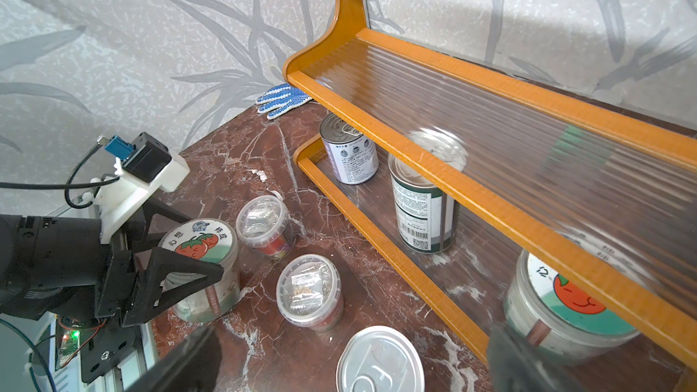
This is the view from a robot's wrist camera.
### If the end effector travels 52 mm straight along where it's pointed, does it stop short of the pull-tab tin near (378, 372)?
Yes

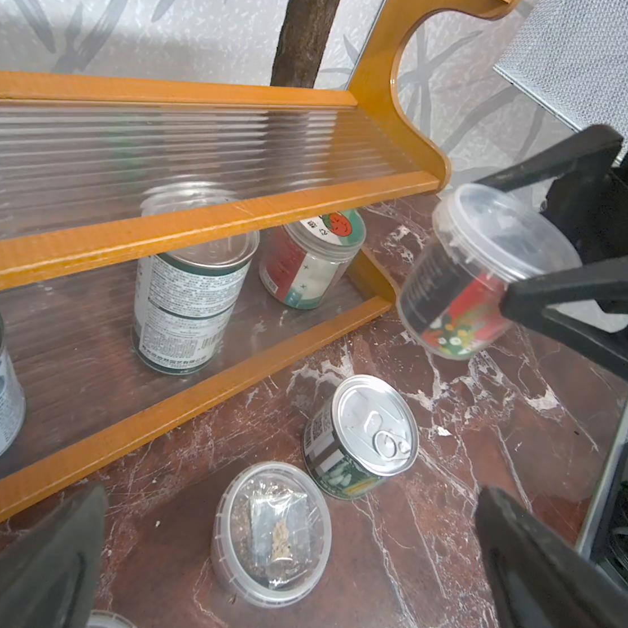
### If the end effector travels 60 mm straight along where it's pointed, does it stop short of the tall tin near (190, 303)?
Yes

